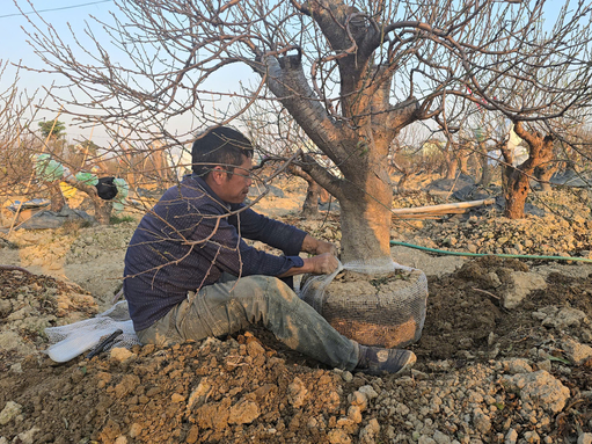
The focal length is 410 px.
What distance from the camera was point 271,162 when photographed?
113 inches

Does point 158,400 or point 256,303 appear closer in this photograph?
point 158,400

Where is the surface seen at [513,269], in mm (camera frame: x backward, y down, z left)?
(-3736, 450, -2064)

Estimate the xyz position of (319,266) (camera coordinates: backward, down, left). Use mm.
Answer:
(-2423, 259, -140)

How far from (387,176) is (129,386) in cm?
182

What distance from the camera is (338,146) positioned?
2.49m

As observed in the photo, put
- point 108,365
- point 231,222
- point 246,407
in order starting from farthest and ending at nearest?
1. point 231,222
2. point 108,365
3. point 246,407

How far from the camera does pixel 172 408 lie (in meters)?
1.69

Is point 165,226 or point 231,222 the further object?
point 231,222

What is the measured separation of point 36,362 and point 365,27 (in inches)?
102

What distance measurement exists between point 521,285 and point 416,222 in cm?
426

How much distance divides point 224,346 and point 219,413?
1.43ft

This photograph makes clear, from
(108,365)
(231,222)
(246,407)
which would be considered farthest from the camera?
(231,222)

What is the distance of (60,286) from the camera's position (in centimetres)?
365

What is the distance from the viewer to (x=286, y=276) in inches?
96.8

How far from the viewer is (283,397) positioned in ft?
5.77

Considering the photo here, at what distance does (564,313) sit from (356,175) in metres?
1.50

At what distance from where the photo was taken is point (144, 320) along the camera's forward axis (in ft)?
7.46

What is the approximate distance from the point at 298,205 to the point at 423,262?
22.4 feet

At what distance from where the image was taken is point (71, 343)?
7.74 ft

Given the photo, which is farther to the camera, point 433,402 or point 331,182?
point 331,182

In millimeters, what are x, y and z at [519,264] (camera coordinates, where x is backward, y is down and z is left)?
(-3819, 415, -2168)

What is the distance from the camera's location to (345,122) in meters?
2.41
